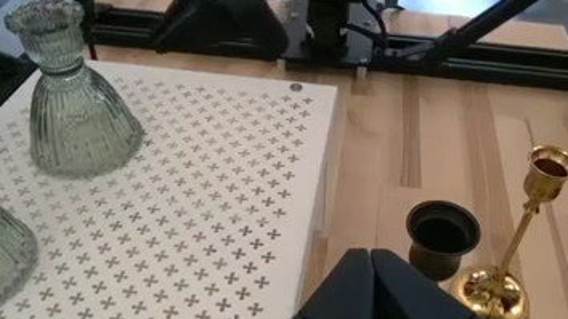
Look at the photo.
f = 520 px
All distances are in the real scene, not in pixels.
Prompt: What distance is there between point column 459, row 233 and point column 422, row 193? Tell me briefly.
Response: Just about 33.7 cm.

Prompt: What distance is there between point column 156, row 249 and point column 105, row 153? Tell me briefly.
Response: Just about 7.9 cm.

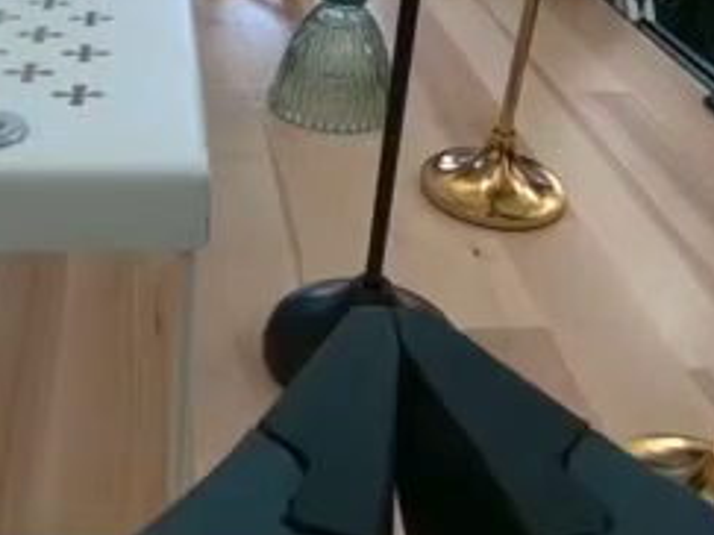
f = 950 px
Prompt: What distance is there between point column 533, row 210 and point column 271, row 210? Tell me briefly.
Response: Just about 12.3 cm.

Prompt: What distance is there between point column 168, row 30 and point column 107, row 395? Tell me briefly.
Response: Just about 18.3 cm.

